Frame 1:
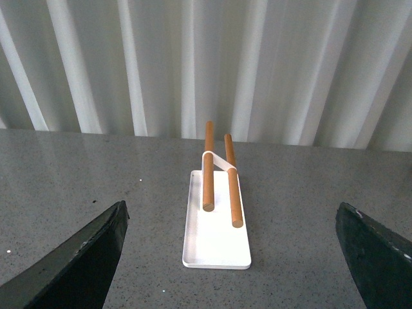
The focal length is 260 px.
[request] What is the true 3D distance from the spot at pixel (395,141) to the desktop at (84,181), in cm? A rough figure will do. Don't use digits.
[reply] eighty-five centimetres
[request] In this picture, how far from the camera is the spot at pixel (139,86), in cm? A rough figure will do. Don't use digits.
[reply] sixty-seven centimetres
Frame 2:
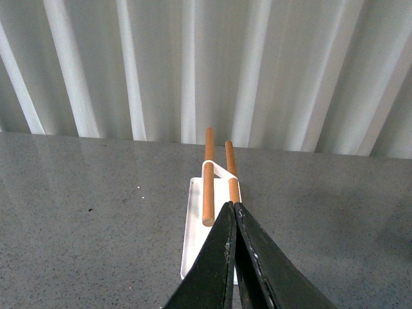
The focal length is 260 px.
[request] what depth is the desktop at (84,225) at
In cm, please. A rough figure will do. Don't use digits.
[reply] forty-six centimetres
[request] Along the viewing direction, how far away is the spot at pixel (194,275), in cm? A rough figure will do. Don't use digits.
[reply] six centimetres
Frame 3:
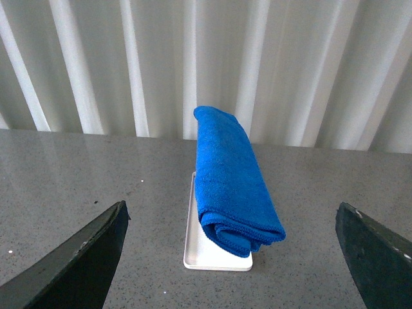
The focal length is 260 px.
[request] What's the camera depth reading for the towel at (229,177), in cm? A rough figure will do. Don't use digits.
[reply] thirty-five centimetres
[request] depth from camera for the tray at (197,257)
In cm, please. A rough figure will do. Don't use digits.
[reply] forty centimetres
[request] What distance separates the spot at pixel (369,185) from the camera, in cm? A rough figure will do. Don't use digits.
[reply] fifty-nine centimetres
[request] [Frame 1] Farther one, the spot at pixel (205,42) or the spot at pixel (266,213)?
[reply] the spot at pixel (205,42)
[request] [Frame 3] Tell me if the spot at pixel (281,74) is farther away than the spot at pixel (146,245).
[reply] yep
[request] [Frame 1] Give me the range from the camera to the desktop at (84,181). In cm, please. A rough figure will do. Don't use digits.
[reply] fifty-seven centimetres
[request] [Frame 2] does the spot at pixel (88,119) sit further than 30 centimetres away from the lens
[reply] yep
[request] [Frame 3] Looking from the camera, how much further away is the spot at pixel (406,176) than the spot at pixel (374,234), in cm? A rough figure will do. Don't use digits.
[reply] fifty-six centimetres
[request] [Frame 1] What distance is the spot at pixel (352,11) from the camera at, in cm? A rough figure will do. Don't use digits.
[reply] fifty-five centimetres
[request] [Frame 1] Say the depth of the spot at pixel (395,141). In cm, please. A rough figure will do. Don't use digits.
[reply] seventy-five centimetres
